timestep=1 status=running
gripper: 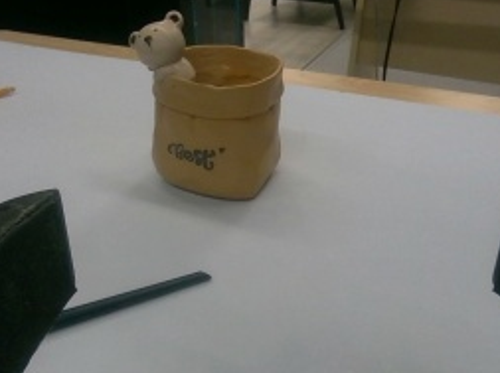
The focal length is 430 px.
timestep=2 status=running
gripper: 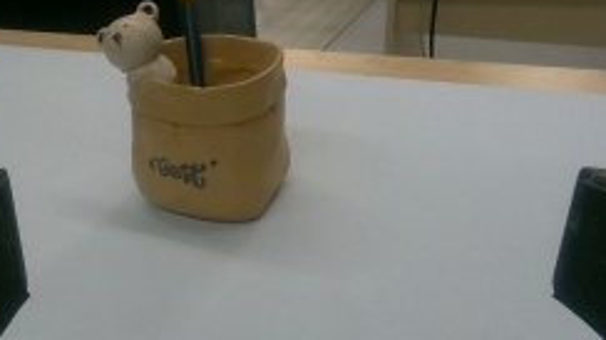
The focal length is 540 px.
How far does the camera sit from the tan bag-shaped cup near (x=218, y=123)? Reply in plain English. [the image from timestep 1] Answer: Looking through the camera, the tan bag-shaped cup near (x=218, y=123) is about 24 cm away.
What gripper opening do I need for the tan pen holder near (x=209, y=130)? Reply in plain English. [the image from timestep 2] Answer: The width of the tan pen holder near (x=209, y=130) is 8 cm.
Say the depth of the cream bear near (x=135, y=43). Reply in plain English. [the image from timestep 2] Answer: Looking through the camera, the cream bear near (x=135, y=43) is about 24 cm away.
